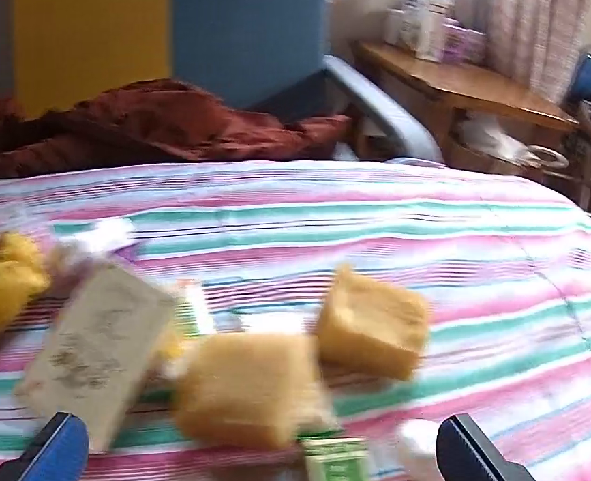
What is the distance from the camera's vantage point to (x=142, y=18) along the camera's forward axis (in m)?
0.822

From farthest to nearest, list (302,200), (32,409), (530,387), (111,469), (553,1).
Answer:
1. (553,1)
2. (302,200)
3. (530,387)
4. (111,469)
5. (32,409)

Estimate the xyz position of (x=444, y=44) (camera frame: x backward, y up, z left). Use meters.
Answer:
(-1.131, 0.609, -0.461)

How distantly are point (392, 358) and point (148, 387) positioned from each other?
160 mm

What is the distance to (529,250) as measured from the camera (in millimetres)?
444

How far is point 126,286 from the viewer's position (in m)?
0.214

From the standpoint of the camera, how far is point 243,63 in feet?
3.059

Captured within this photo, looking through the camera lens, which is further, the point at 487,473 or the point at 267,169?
the point at 267,169

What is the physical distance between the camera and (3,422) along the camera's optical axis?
205mm

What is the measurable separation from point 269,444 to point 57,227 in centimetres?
30.4

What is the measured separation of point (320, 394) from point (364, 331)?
0.048m

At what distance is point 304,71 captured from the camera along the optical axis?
3.217 feet

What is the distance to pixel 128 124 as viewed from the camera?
21.92 inches

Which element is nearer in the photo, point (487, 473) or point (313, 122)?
point (487, 473)

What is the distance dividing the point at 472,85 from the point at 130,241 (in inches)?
38.64

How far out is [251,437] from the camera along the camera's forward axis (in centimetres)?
19.6

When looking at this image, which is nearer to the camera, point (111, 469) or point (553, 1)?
point (111, 469)

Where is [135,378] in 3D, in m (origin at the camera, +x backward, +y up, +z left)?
(-0.195, -0.069, 0.082)

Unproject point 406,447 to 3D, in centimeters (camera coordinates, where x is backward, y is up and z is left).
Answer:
(-20.7, -11.3, -6.4)

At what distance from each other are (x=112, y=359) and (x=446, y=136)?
0.982 m

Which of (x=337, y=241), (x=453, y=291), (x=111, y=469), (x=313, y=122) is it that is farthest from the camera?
(x=313, y=122)

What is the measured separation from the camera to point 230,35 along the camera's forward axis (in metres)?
0.896

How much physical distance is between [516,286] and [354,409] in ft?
0.777
